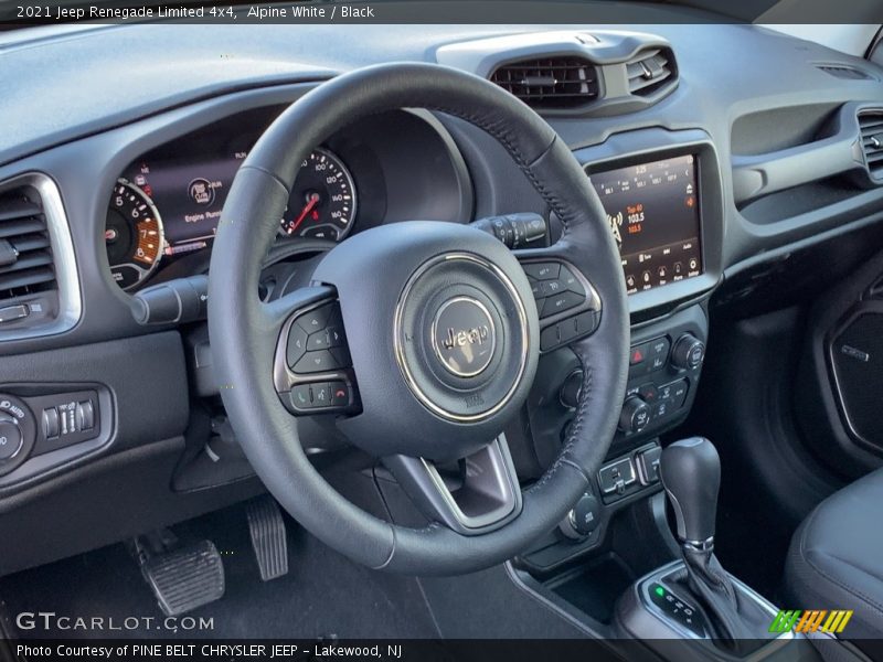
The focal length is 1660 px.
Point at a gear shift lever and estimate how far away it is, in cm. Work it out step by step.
Position in the image: (699, 536)
Edges: (679, 441), (736, 649)
Size in pixels = sqrt((736 - 679)^2 + (649 - 441)^2) = 216 px
Physical size: about 18.6 cm
Distance = focal length * physical size / size in pixels = 1660 * 18.6 / 216 = 142.9 cm
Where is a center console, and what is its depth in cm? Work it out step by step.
Position in the image: (661, 330)
Edges: (568, 562), (688, 131)
Size in pixels = sqrt((688 - 568)^2 + (562 - 131)^2) = 447 px
Physical size: about 42.7 cm
Distance = focal length * physical size / size in pixels = 1660 * 42.7 / 447 = 158.6 cm
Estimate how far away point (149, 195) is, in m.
1.317
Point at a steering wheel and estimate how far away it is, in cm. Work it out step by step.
Position in the image: (416, 337)
Edges: (372, 67), (460, 570)
Size in pixels = sqrt((460 - 372)^2 + (570 - 67)^2) = 511 px
Physical size: about 36.7 cm
Distance = focal length * physical size / size in pixels = 1660 * 36.7 / 511 = 119.2 cm
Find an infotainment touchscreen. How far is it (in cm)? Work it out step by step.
Position in the image: (653, 220)
Edges: (645, 163), (665, 284)
Size in pixels = sqrt((665 - 645)^2 + (284 - 163)^2) = 123 px
Physical size: about 11.5 cm
Distance = focal length * physical size / size in pixels = 1660 * 11.5 / 123 = 155.2 cm
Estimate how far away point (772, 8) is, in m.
1.923
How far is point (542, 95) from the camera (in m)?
1.500
